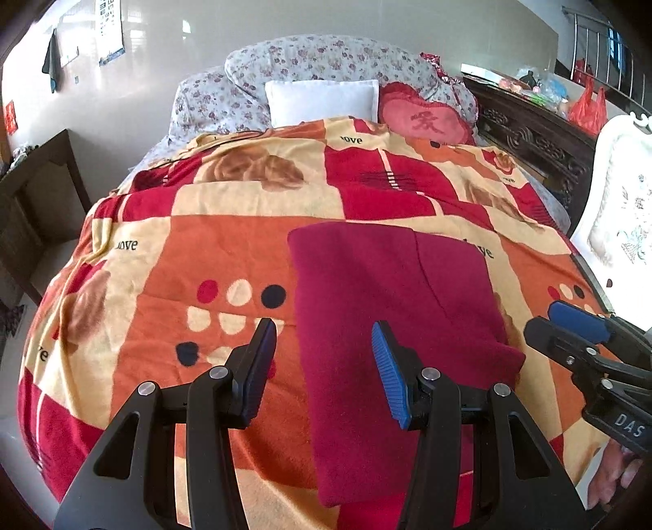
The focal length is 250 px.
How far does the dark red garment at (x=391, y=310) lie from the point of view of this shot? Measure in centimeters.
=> 17.8 cm
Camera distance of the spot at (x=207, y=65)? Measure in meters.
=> 0.805 m
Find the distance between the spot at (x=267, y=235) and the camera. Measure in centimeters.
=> 32.0 cm
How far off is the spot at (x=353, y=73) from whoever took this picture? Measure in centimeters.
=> 74.3 cm
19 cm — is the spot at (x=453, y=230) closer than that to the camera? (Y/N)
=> N
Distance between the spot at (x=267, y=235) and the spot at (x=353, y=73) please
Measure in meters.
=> 0.832 m
